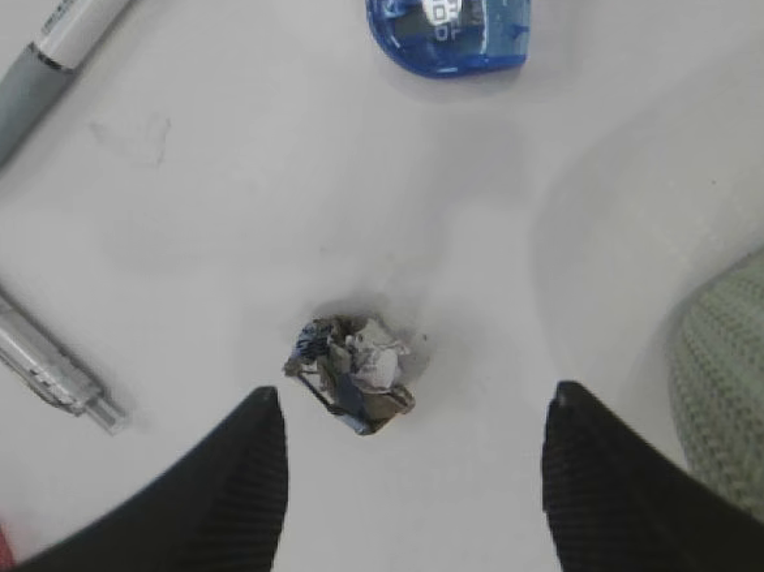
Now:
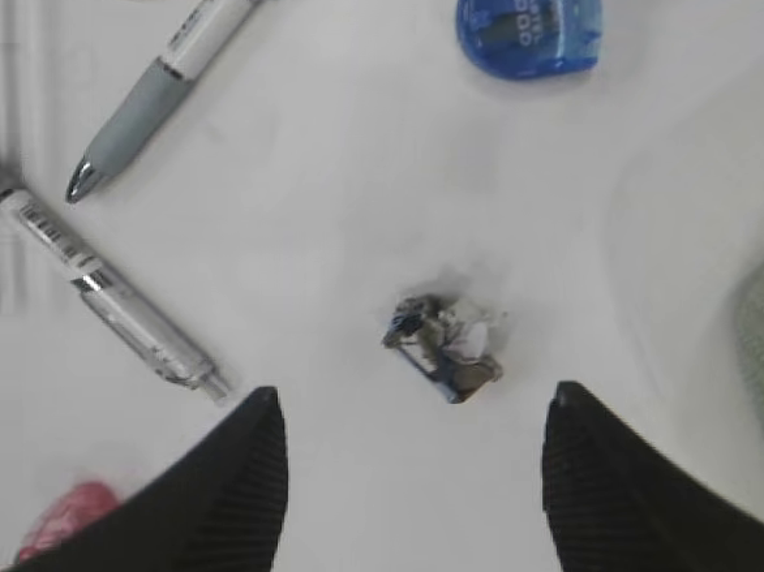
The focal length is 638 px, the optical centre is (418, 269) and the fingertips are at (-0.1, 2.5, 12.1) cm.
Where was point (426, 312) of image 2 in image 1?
[334, 335]
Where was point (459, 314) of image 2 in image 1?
[367, 340]
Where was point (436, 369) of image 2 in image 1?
[337, 402]
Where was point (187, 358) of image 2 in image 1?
[71, 382]
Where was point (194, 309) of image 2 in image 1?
[81, 327]
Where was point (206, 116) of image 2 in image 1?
[91, 111]
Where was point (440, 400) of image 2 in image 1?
[348, 432]
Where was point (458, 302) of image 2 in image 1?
[366, 326]
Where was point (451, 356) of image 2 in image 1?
[359, 385]
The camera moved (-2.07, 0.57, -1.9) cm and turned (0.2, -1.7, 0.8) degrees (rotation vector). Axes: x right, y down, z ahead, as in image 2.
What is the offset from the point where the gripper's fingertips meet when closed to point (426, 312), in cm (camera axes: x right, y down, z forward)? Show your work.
Match in image 1: (334, 335)
Lens distortion: small
Corrected for the turn = (334, 335) rotated by (-0.2, 1.7, -0.8) degrees = (354, 338)
Shift in x = 354 - 426 = -72 px
Pixels from centre = 354 - 418 = -64 px
Depth = (focal length · move right - pixels from centre · move ahead) / shift = (638 · (-2.07) - (-64) · (-1.9)) / (-72) = (-1320.66 - 121.6) / (-72) = -1442.26 / (-72) = 20.0 cm
Right of the camera = (x - centre x) · depth / focal length = (426 - 418) · 20.0 / 638 = 0.3 cm
Down from the camera = (y - centre y) · depth / focal length = (312 - 269) · 20.0 / 638 = 1.3 cm
Offset = (right, down, depth) - fingertips = (0.3, 1.3, 20.0) - (-0.1, 2.5, 12.1) = (0.4, -1.2, 7.9) cm
If I closed now, would that point be between the fingertips? no
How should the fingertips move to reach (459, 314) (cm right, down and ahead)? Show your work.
Match in image 1: (367, 340)
Lens distortion: small
Corrected for the turn = (367, 340) rotated by (-0.2, 1.7, -0.8) degrees = (387, 343)
Shift in x = 387 - 459 = -72 px
Pixels from centre = 387 - 418 = -31 px
Depth = (focal length · move right - pixels from centre · move ahead) / shift = (638 · (-2.07) - (-31) · (-1.9)) / (-72) = (-1320.66 - 58.9) / (-72) = -1379.56 / (-72) = 19.2 cm
Right of the camera = (x - centre x) · depth / focal length = (459 - 418) · 19.2 / 638 = 1.2 cm
Down from the camera = (y - centre y) · depth / focal length = (314 - 269) · 19.2 / 638 = 1.4 cm
Offset = (right, down, depth) - fingertips = (1.2, 1.4, 19.2) - (-0.1, 2.5, 12.1) = (1.3, -1.1, 7.1) cm
If I closed now, would that point be between the fingertips? no
